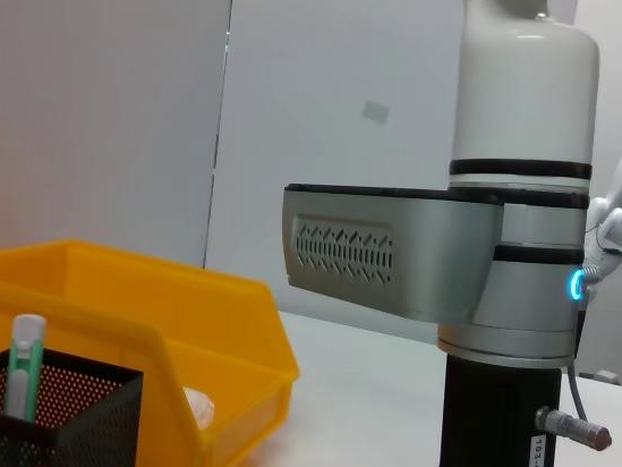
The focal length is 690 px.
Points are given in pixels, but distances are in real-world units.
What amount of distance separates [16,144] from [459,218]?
1.273 ft

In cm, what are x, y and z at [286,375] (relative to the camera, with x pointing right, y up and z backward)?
(-1.8, -10.1, -48.6)

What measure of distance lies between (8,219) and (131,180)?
176 mm

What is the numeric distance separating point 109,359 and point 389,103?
0.529 metres

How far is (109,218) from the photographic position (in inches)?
26.25

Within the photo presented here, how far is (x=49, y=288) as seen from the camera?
21.00 inches

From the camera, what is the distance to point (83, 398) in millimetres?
344

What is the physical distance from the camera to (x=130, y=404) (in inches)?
12.81

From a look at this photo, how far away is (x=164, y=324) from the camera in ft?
1.710

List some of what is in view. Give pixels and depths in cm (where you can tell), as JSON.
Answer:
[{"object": "trash can", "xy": [141, 338], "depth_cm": 38.0}, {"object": "pen holder", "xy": [39, 440], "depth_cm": 27.2}, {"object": "paper ball", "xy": [197, 407]}]

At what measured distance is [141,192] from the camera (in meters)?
0.718

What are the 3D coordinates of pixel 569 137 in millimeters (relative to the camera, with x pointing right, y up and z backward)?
(109, 40, -298)

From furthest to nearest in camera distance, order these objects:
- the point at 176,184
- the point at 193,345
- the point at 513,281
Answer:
the point at 176,184 > the point at 193,345 > the point at 513,281

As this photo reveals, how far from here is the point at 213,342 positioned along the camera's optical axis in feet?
1.666

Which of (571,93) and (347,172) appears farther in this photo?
(347,172)

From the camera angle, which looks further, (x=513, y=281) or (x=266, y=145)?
(x=266, y=145)

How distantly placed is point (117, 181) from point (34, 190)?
0.120 m

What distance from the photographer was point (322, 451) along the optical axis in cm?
51.0
